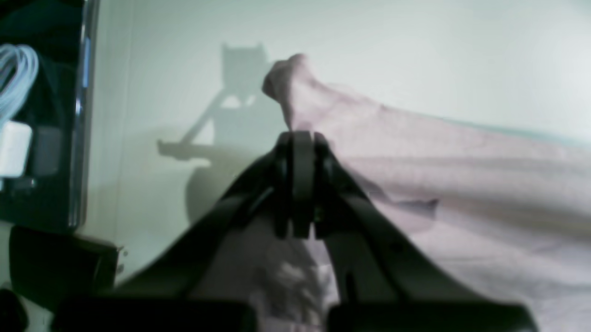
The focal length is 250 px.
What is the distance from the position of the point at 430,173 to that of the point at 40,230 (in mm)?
392

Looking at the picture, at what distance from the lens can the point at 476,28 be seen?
0.648 feet

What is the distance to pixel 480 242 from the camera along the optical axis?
0.184 metres

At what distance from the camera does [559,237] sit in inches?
6.85

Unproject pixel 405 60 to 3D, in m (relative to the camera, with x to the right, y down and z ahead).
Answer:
(0.087, -0.090, 0.208)

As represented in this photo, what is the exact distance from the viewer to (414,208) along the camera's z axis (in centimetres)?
19.5

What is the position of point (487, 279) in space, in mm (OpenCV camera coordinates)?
(137, 81, 182)

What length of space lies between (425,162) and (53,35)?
388 mm

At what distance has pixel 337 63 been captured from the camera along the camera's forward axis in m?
0.218

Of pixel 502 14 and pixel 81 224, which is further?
pixel 81 224

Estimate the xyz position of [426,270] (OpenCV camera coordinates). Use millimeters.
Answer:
(29, 23, 57)

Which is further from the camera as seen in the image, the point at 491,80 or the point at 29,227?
the point at 29,227

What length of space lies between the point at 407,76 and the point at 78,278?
0.368 metres

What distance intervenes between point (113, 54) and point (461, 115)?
1.119 feet

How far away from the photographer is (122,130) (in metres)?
0.262

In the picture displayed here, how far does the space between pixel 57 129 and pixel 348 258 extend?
33.4 centimetres

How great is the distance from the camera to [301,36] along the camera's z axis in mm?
224

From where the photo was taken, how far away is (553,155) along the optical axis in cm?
17.9

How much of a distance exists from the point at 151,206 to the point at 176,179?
0.041m

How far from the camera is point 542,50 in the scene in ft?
0.619
